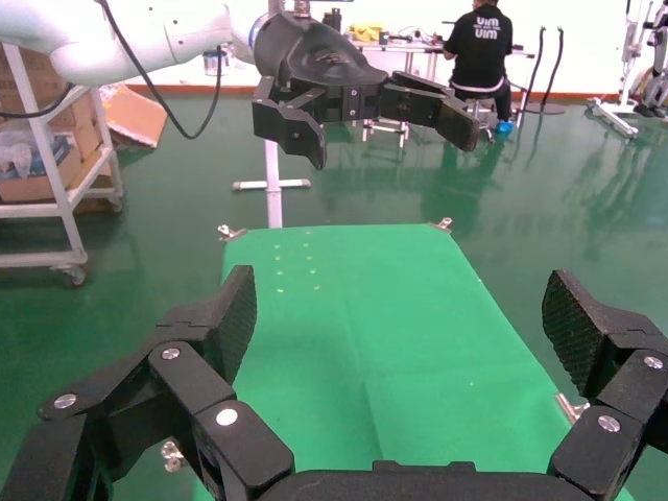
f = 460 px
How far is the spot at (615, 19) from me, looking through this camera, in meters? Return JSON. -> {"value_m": 4.02}
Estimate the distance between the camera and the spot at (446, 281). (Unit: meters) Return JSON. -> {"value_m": 1.06}
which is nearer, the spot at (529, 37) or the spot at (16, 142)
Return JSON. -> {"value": "spot at (16, 142)"}
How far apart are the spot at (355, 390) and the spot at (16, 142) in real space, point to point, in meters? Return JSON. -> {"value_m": 1.81}
